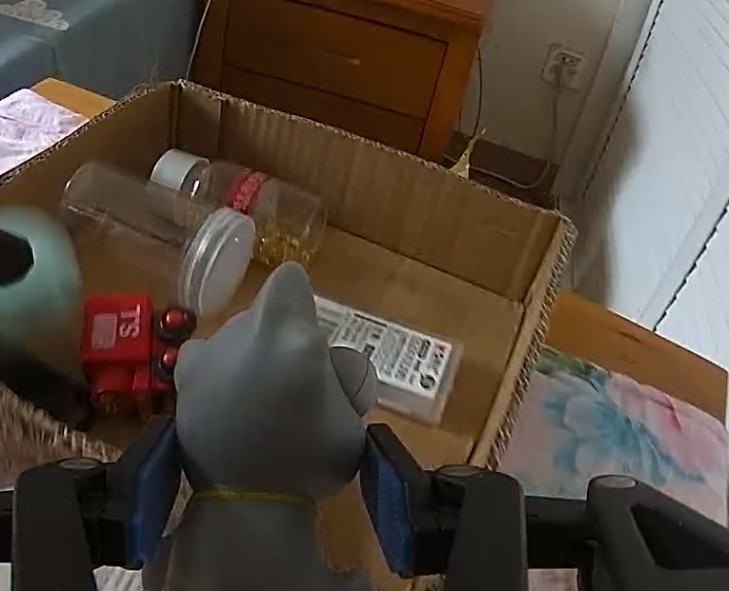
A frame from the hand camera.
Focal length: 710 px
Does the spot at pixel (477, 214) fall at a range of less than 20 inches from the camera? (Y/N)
Y
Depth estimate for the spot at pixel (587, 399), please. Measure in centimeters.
37.0 centimeters
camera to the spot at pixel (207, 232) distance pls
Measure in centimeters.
31.1 centimeters
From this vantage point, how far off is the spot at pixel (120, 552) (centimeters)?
9.5 centimeters
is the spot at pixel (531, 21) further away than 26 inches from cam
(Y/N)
Y
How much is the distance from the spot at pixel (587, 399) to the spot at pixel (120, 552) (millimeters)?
317 millimeters
